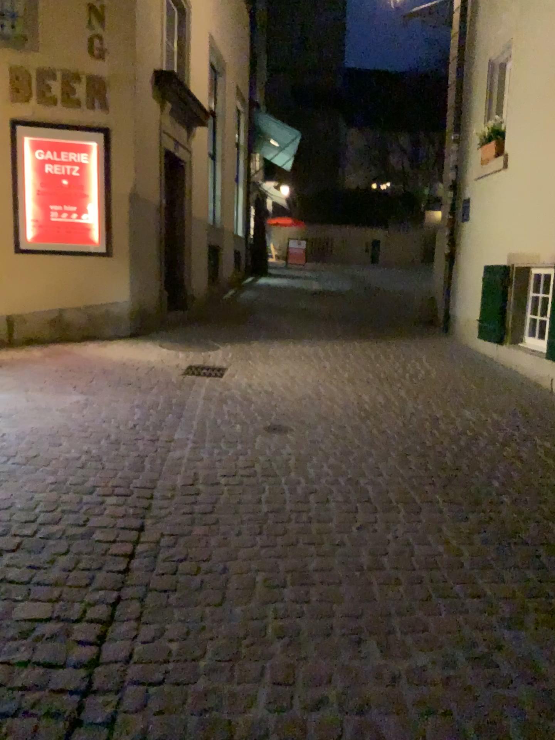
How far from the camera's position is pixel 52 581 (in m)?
2.23

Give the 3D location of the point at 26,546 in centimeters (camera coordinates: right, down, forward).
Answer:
(-99, 73, 244)

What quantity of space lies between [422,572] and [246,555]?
694 millimetres

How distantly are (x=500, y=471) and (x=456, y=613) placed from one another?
1476 millimetres

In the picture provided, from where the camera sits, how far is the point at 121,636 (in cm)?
197

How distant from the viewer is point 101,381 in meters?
4.95

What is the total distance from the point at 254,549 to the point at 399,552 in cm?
59

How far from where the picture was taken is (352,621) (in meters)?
2.06

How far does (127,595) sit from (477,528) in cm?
152

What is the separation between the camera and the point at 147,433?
3852mm

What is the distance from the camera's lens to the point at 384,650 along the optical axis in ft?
6.32

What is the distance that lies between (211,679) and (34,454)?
78.8 inches

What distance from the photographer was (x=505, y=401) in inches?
191

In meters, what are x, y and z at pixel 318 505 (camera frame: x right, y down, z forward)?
(0.20, 0.69, 2.95)

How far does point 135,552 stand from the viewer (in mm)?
2479

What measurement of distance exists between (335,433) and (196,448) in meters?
0.91

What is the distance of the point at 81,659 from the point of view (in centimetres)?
186

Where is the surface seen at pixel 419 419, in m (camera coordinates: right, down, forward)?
(1.00, 0.40, 4.34)
